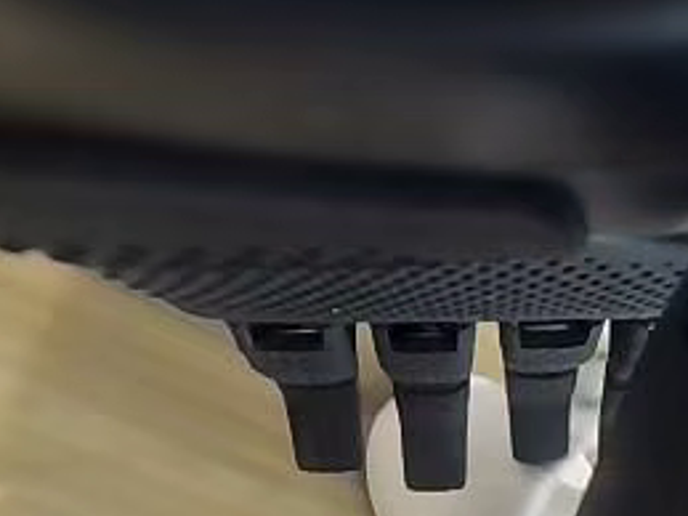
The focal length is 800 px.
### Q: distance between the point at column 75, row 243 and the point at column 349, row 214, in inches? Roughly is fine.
around 1 inch

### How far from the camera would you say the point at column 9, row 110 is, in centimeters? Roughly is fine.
around 6 centimeters

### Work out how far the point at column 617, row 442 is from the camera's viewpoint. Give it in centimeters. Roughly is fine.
around 6 centimeters

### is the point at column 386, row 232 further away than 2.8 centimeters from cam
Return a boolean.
true

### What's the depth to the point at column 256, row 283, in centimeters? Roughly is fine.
around 9 centimeters

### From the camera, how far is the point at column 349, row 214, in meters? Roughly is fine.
around 0.06 meters

